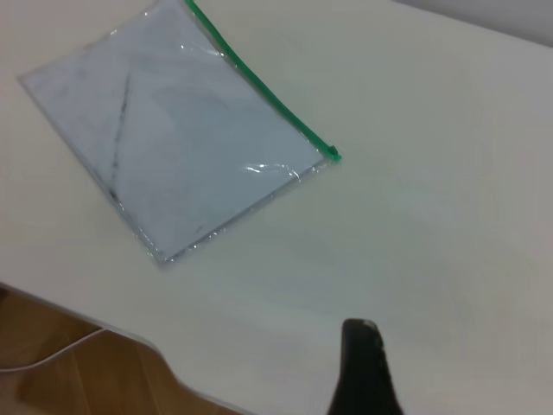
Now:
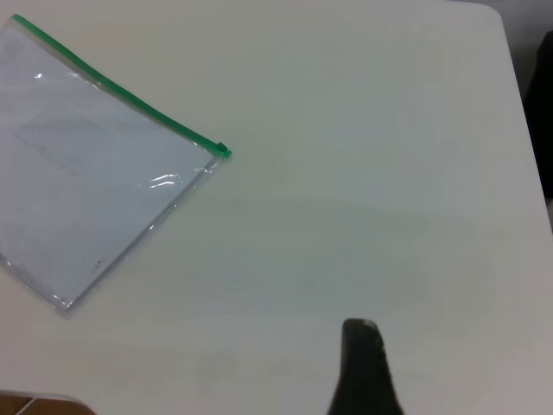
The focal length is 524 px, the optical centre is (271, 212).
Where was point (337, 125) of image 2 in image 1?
[450, 157]
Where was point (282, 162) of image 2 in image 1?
[388, 179]
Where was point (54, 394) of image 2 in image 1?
[136, 334]
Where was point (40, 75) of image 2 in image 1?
[184, 46]
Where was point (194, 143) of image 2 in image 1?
[308, 141]
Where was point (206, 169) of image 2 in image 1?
[314, 167]
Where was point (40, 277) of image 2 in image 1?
[146, 228]
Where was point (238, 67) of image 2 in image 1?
[367, 78]
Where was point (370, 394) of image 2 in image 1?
on the gripper
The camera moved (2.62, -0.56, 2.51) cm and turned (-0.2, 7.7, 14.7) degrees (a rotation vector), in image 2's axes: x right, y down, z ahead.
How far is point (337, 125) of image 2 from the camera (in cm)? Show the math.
In image 1: (450, 157)
Lens distortion: small
Without the rotation = (450, 157) rotated by (0.2, -7.7, -14.7) degrees = (356, 124)
Disparity in x = 356 - 337 = 19 px
Pixels from centre = 356 - 271 = 85 px
Depth = (focal length * move right - pixels from centre * move ahead) / disparity = (524 * 2.62 - 85 * 2.51) / 19 = (1372.88 - 213.35) / 19 = 1159.53 / 19 = 61.0 cm
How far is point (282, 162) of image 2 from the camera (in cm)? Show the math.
In image 1: (388, 179)
Lens distortion: small
Without the rotation = (388, 179) rotated by (0.2, -7.7, -14.7) degrees = (304, 159)
Disparity in x = 304 - 282 = 22 px
Pixels from centre = 304 - 271 = 33 px
Depth = (focal length * move right - pixels from centre * move ahead) / disparity = (524 * 2.62 - 33 * 2.51) / 22 = (1372.88 - 82.83) / 22 = 1290.05 / 22 = 58.6 cm
